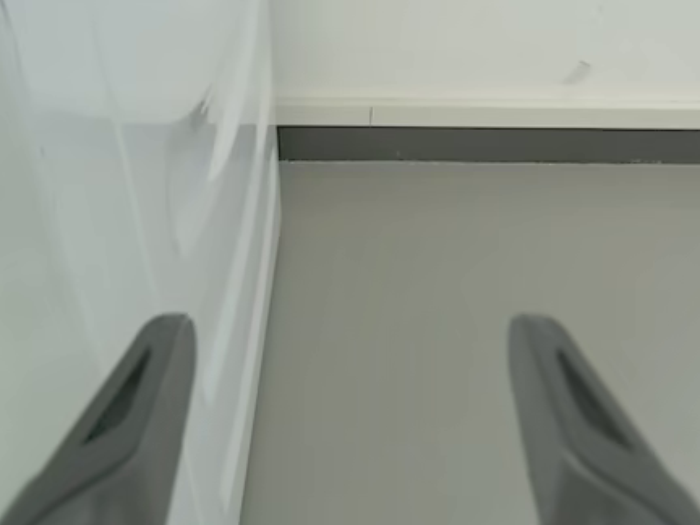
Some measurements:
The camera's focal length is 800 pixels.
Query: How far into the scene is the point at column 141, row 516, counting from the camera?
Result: It's roughly 83 mm from the lens.
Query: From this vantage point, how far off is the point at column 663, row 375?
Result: 650 mm or so.
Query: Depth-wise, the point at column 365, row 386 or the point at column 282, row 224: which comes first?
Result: Should be the point at column 365, row 386.
